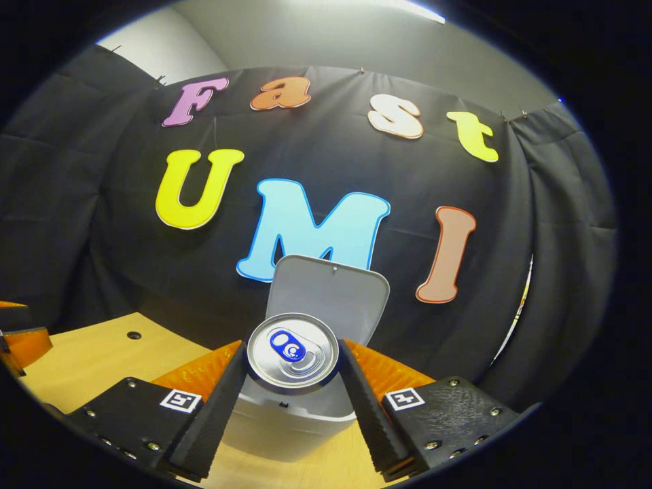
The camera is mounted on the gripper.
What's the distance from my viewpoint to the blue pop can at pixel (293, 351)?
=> Roughly 12.0cm
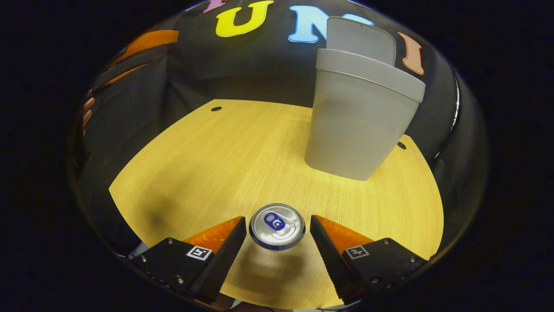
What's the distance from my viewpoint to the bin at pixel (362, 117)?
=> Roughly 19.4cm
